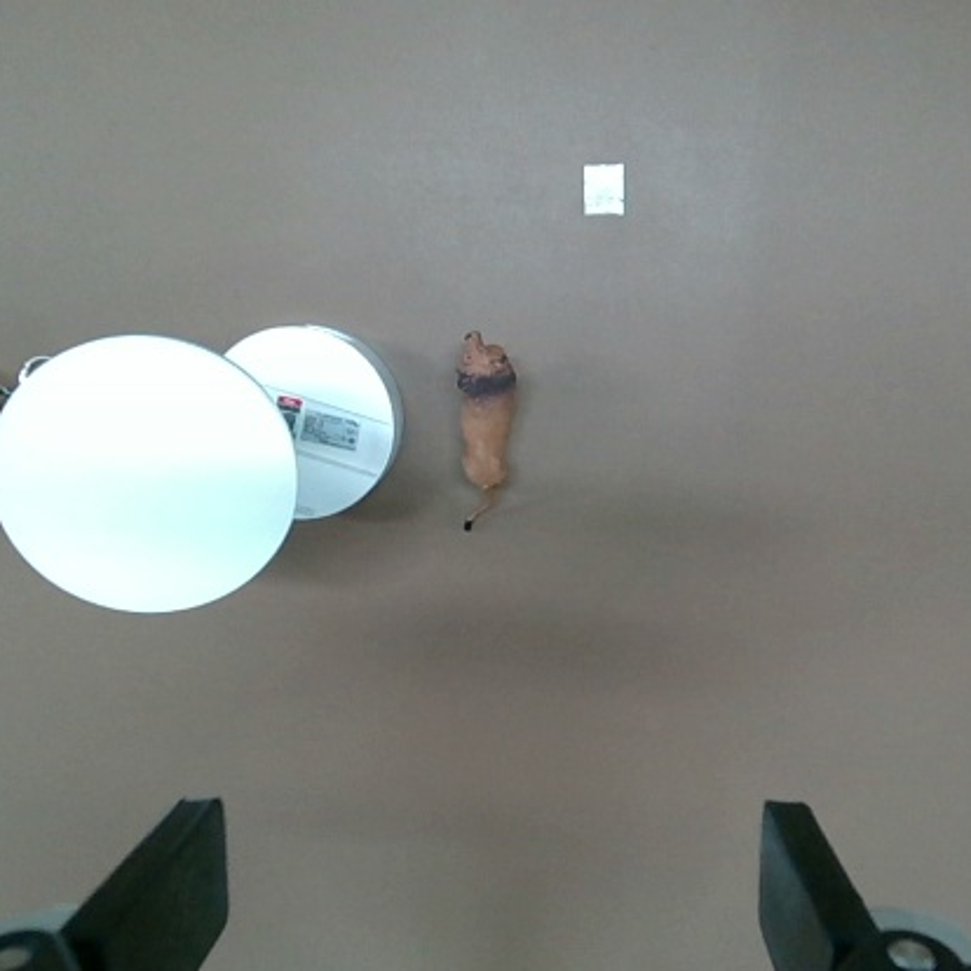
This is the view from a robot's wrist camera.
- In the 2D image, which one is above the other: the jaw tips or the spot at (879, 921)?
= the jaw tips
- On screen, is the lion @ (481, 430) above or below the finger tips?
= above
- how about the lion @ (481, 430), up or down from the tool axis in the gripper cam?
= up
